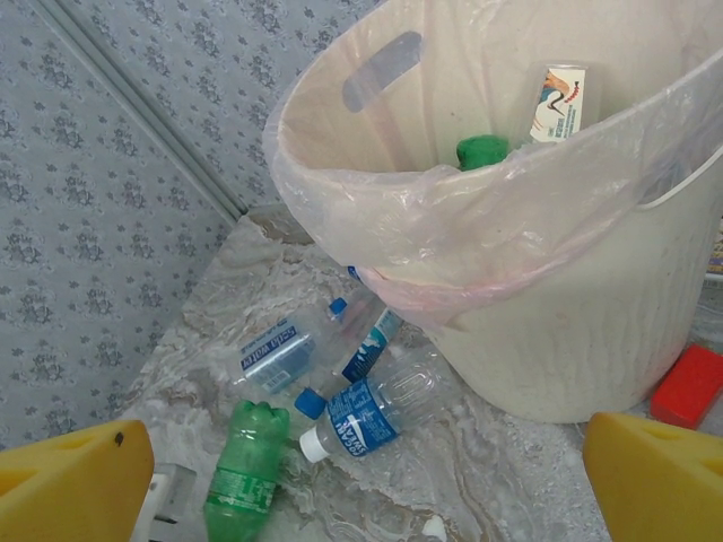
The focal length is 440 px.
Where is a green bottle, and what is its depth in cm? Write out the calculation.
Location: (243, 475)
Opposite edges: (217, 466), (276, 483)
Size in pixels = √((276 - 217)² + (483 - 466)²) = 61 px
Real size ≈ 6.0 cm
Distance from the camera = focal length · real size / size in pixels = 440 · 6.0 / 61 = 43.3 cm
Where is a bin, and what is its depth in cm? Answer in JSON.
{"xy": [565, 328], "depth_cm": 24.8}
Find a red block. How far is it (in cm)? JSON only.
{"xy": [688, 387], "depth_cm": 32.6}
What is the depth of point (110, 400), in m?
0.710
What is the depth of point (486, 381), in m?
0.347
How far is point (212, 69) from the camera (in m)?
0.645
